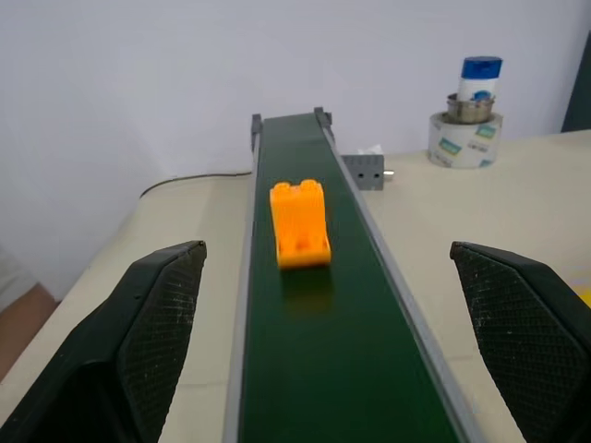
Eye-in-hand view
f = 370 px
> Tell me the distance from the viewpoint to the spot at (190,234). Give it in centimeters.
43 cm
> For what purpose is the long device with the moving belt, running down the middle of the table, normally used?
It is normally used to carry items from one place to another.
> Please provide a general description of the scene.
A green conveyor belt extends away from the camera across a pale table, with an orange block standing on it. A grey box-shaped component is attached near the far end of the belt, and a blue-capped container rests on top of a roll of tape to the right. Two black gripper fingers are visible at the sides, and a plain, light-coloured wall forms the background.
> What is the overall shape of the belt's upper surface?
A long, flat rectangle
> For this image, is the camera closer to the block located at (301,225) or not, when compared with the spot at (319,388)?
no
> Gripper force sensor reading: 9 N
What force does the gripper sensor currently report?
The gripper sensor reports a force of 9 N.
